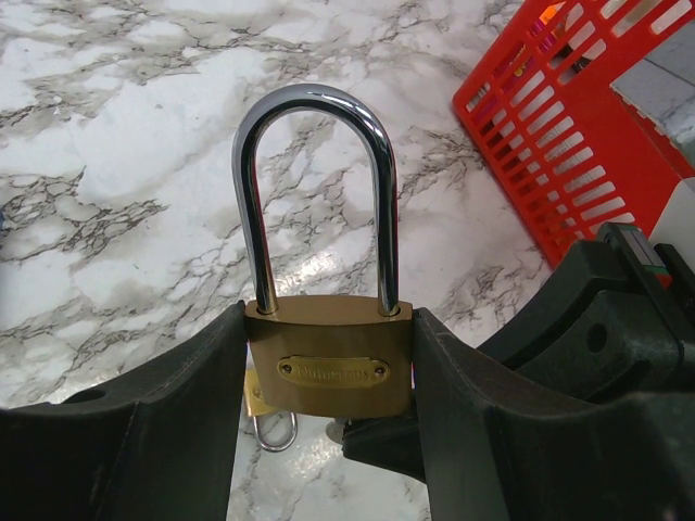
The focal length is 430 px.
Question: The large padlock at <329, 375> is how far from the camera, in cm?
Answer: Around 14.1 cm.

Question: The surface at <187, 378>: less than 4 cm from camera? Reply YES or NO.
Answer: NO

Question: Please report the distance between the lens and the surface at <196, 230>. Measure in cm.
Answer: The camera is 30.7 cm from the surface at <196, 230>.

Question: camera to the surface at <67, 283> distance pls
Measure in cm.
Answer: I'd estimate 26.5 cm.

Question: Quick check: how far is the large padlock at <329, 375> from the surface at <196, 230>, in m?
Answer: That's roughly 0.205 m.

